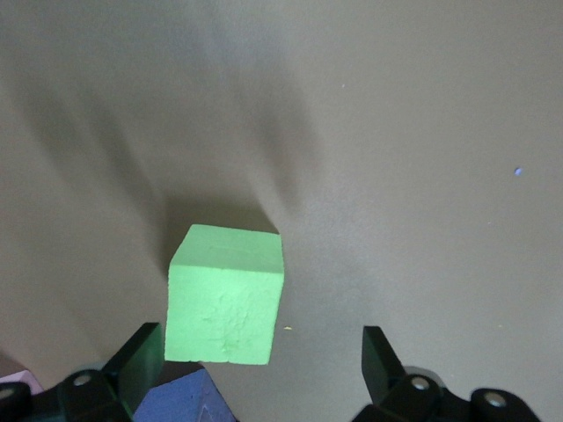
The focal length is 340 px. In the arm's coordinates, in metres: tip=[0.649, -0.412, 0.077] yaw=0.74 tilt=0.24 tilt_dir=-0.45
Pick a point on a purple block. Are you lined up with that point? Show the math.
Purple block: at (190, 399)
Where the gripper would land: (261, 316)
Gap right in the picture ≈ -0.055 m
Gap up in the picture ≈ -0.092 m
Picture right, in the arm's axes = (cos(yaw), sin(yaw)) = (cos(0.74), sin(0.74)) = (0.738, 0.674)
Picture up, in the arm's axes = (-sin(yaw), cos(yaw)) = (-0.674, 0.738)
Move = gap right × picture right + gap up × picture up = -0.055 × (0.738, 0.674) + (-0.092) × (-0.674, 0.738) = (0.021, -0.105) m
Goal = tip + move = (0.649, -0.412) + (0.021, -0.105) = (0.670, -0.517) m
Length of the move = √(0.021² + (-0.105)²) = 0.107 m
Lined up (within 0.02 m)? 0.107 ≥ 0.02, so no
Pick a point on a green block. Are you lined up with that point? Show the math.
Green block: at (225, 272)
Where the gripper would land: (261, 316)
Gap right in the picture ≈ -0.018 m
Gap up in the picture ≈ 0.027 m
Picture right, in the arm's axes = (cos(yaw), sin(yaw)) = (cos(0.74), sin(0.74)) = (0.738, 0.674)
Picture up, in the arm's axes = (-sin(yaw), cos(yaw)) = (-0.674, 0.738)
Move = gap right × picture right + gap up × picture up = -0.018 × (0.738, 0.674) + 0.027 × (-0.674, 0.738) = (-0.031, 0.008) m
Goal = tip + move = (0.649, -0.412) + (-0.031, 0.008) = (0.618, -0.404) m
Length of the move = √((-0.031)² + 0.008²) = 0.032 m
Lined up (within 0.02 m)? 0.032 ≥ 0.02, so no
